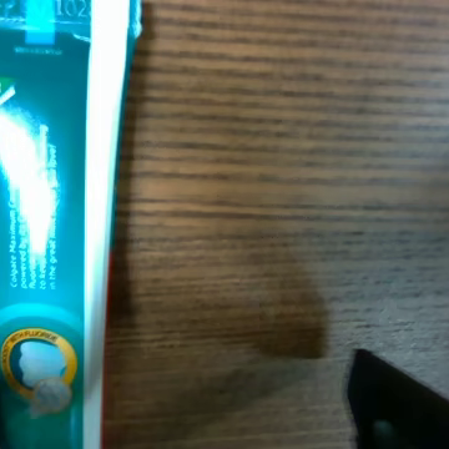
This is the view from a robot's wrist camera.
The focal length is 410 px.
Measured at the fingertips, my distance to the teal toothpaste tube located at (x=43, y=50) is 7.2 centimeters.
